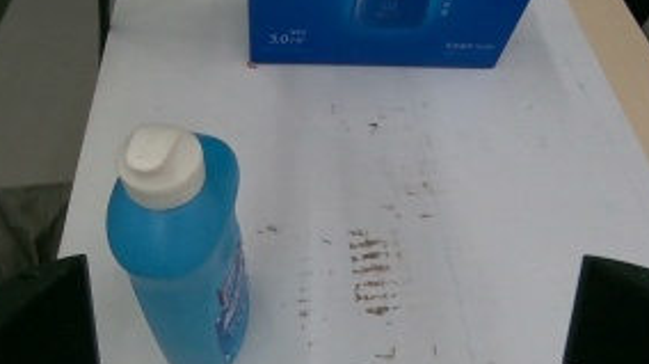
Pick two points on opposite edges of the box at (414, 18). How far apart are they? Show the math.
Physical span ≈ 24.2 cm
Opposite edges: (250, 18), (519, 18)
Span in the image = 519 − 250 = 269 px
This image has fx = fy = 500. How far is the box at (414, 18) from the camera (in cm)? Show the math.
Depth = focal length × physical span ÷ span in the image = 500 × 24.2 ÷ 269 = 45.0 cm
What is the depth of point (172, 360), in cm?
29.6
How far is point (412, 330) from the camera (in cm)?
35.2
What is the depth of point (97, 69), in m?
1.38
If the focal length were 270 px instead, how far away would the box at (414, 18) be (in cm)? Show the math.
Depth = focal length × physical span ÷ span in the image = 270 × 24.2 ÷ 269 = 24.3 cm
